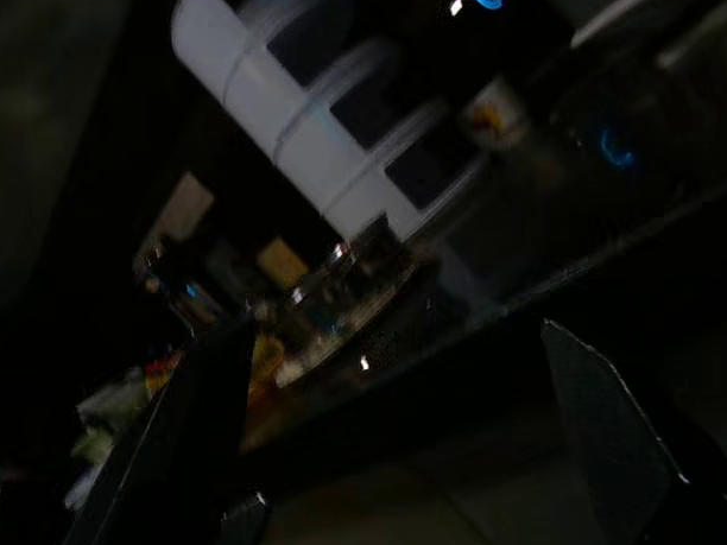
The spot at pixel (488, 492) closer than the spot at pixel (599, 430)?
Answer: No.
Which lies at the greater depth: the spot at pixel (213, 291) or the spot at pixel (473, 495)?
Answer: The spot at pixel (213, 291) is further away.
Guess how far the spot at pixel (309, 310) is from the lens.
Answer: Roughly 16 in from the viewpoint.
Could you figure out which of the spot at pixel (606, 412) and the spot at pixel (310, 338) is farther away?
Answer: The spot at pixel (310, 338) is deeper.
Determine the distance from the spot at pixel (606, 412) to the spot at pixel (309, 310).
Answer: I get 13 in.
how far the spot at pixel (473, 495) from the spot at pixel (599, 430)
Answer: About 10 in apart.
Estimate the true distance between the spot at pixel (213, 291) and the spot at pixel (488, 492).
Answer: Best guess: 26 in.
